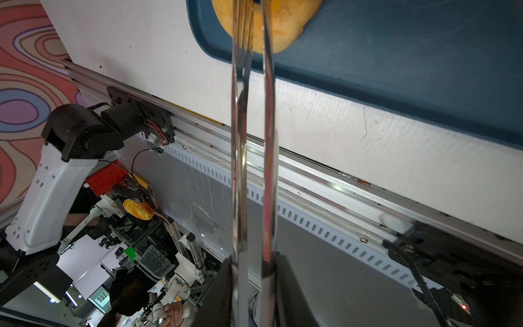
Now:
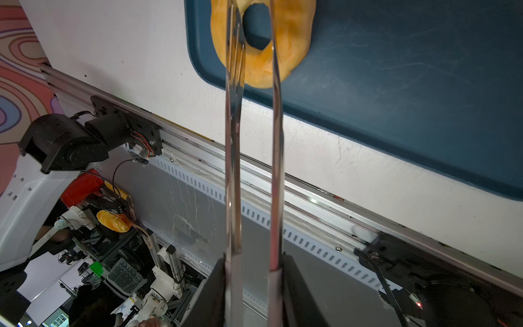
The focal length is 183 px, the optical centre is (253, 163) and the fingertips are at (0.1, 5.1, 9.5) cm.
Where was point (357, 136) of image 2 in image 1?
[388, 103]
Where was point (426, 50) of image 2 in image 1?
out of view
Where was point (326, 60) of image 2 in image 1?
[345, 10]
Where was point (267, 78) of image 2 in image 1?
[275, 39]
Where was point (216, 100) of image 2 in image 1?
[222, 77]
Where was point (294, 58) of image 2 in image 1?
[305, 8]
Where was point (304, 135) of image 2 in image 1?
[322, 108]
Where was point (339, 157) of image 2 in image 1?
[365, 133]
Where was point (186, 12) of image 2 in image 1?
out of view
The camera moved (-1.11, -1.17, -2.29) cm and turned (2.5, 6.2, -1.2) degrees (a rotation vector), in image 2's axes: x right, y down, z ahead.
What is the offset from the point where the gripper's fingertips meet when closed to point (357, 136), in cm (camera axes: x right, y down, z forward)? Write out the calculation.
Match in image 1: (388, 103)
Lens distortion: small, but non-square pixels can throw off triangulation
Depth by eye ≈ 19.5 cm
Right of the camera ≈ 11.1 cm
Down from the camera ≈ -2.7 cm
From the fingertips = (right, down, depth) - fingertips = (11.1, -2.7, 19.5) - (0.1, 5.1, 9.5) = (11.0, -7.8, 10.0) cm
Between the fingers? no
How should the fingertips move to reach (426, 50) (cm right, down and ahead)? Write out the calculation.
Match in image 1: out of view, so can't triangulate
Depth by eye ≈ 14.4 cm
Right of the camera ≈ 13.7 cm
Down from the camera ≈ -8.3 cm
From the fingertips = (right, down, depth) - fingertips = (13.7, -8.3, 14.4) - (0.1, 5.1, 9.5) = (13.6, -13.4, 4.9) cm
Between the fingers? no
